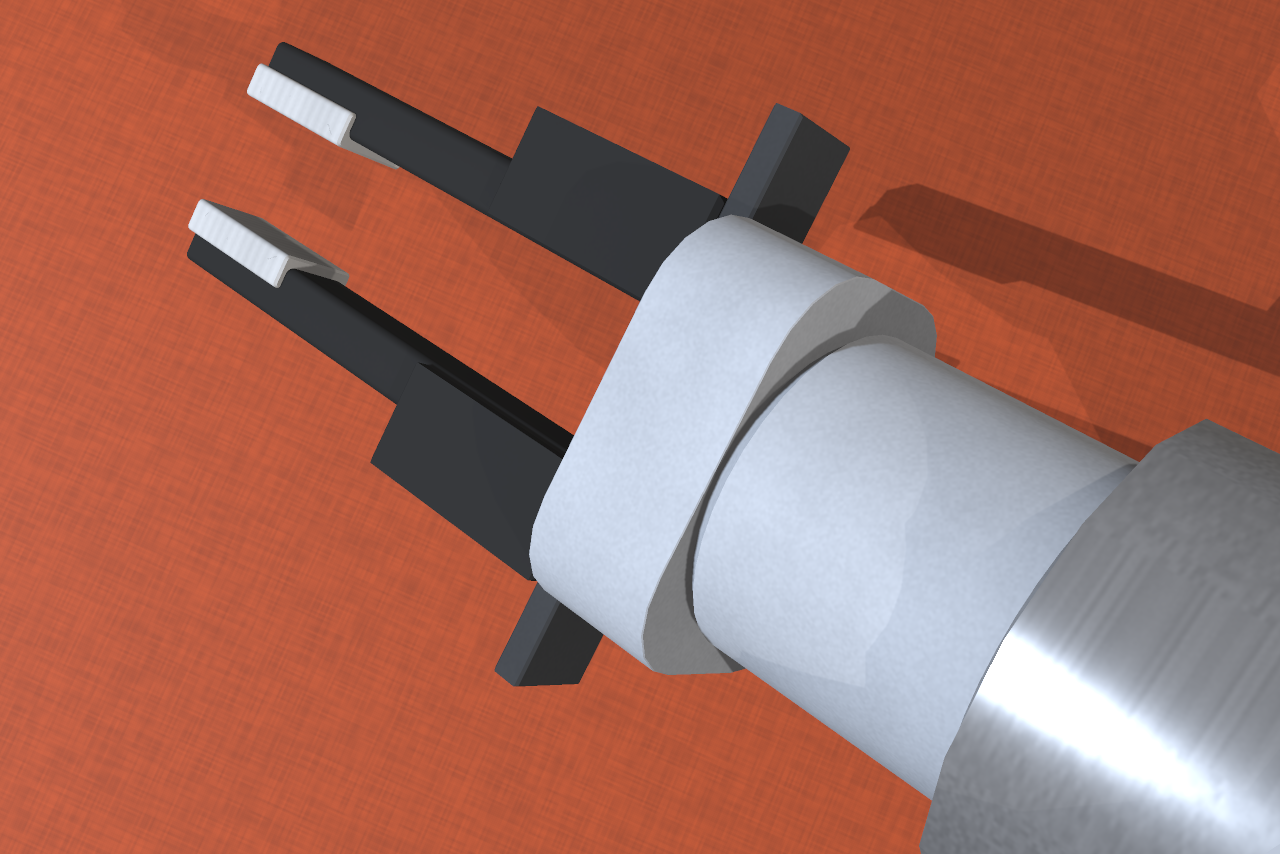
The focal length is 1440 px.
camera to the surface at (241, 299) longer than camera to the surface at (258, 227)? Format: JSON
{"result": true}
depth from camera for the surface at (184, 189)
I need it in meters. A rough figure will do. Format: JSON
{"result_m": 0.45}
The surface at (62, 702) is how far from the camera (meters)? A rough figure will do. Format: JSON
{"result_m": 0.43}
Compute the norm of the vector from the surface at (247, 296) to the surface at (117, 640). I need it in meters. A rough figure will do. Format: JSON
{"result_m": 0.18}
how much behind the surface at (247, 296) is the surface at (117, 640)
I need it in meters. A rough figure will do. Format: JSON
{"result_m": 0.13}
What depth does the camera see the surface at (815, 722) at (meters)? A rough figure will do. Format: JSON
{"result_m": 0.43}
